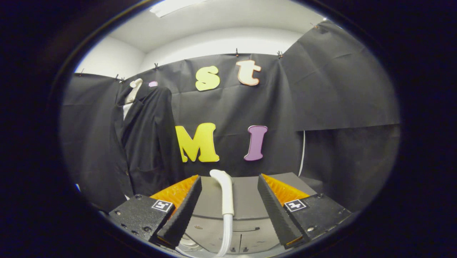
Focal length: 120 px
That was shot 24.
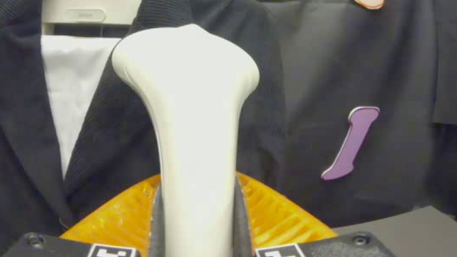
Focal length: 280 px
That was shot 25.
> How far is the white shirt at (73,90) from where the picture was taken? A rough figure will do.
23 centimetres
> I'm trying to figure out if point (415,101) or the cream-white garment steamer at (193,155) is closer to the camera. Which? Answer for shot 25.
the cream-white garment steamer at (193,155)
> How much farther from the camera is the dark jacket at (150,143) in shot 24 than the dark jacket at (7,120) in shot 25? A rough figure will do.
13 centimetres
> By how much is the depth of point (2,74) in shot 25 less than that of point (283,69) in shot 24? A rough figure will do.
54 centimetres
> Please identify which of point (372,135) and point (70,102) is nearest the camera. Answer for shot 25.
point (70,102)
